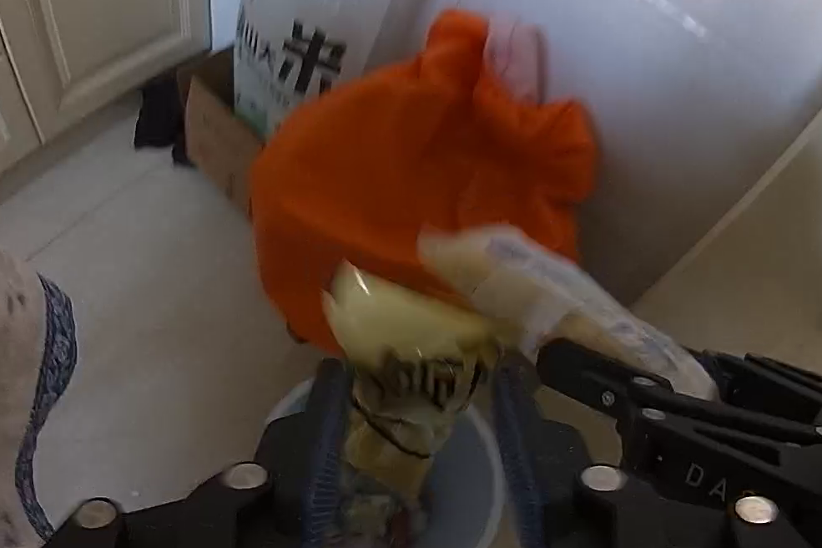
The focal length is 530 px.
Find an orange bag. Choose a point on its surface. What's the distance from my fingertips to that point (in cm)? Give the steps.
Where the fingertips would meet: pixel (418, 387), depth ≈ 13.1 cm
Orange bag: pixel (422, 143), depth ≈ 53.0 cm
Forward = object depth - fingertip depth = 53.0 - 13.1 = 39.9 cm
Right of the fingertips ≈ 0.4 cm
Down from the fingertips ≈ -14.4 cm
Total distance = √(forward² + right² + down²) = √(39.9² + 0.4² + (-14.4)²) = 42.4 cm
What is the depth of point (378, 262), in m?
0.487
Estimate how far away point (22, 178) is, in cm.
80.5
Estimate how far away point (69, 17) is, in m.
0.675
